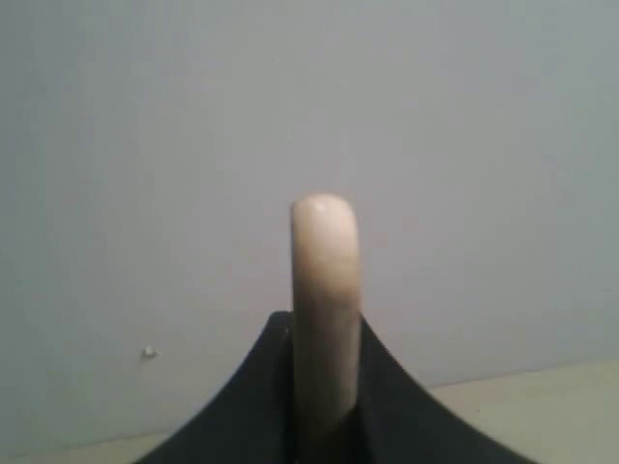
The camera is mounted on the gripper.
The surface at (429, 210) and the surface at (516, 156) are ninety-nine millimetres apart.
The surface at (140, 112) and the surface at (590, 189) are four hundred sixty-three millimetres apart.
The surface at (136, 116) and the surface at (147, 67) are fifty-four millimetres apart.
The camera sees the surface at (427, 439) at a depth of sixty-six millimetres.
The surface at (516, 156) has a depth from the camera of four hundred seventy-four millimetres.
The distance between the lens and the surface at (147, 67) is four hundred eighty-seven millimetres.
